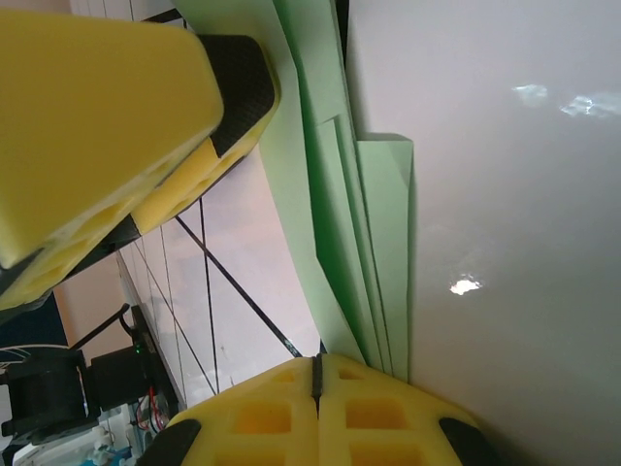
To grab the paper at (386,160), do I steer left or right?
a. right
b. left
a
